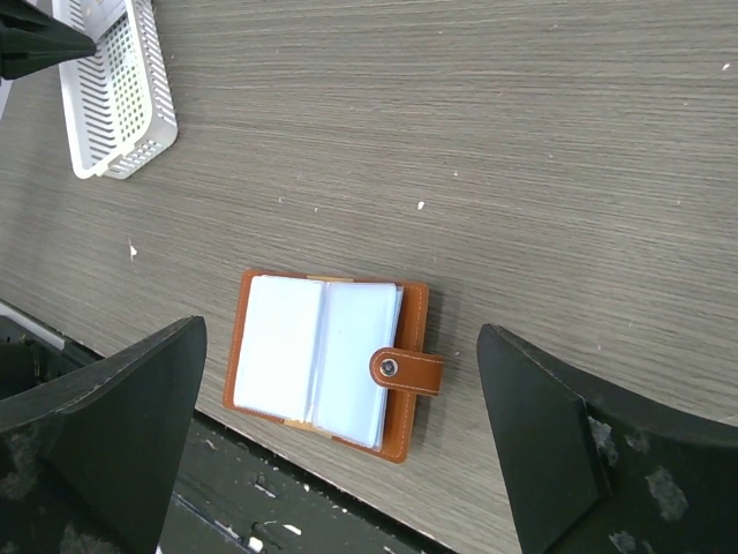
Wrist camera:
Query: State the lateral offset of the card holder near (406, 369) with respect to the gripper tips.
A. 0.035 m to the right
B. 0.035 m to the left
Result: A
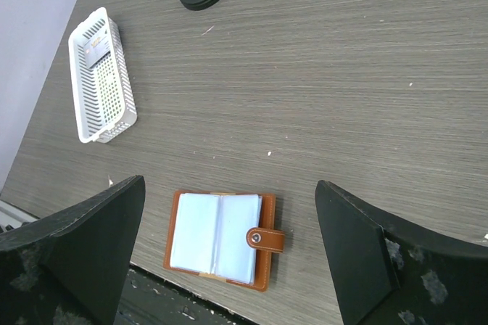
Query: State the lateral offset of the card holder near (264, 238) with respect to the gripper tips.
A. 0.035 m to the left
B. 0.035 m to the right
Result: B
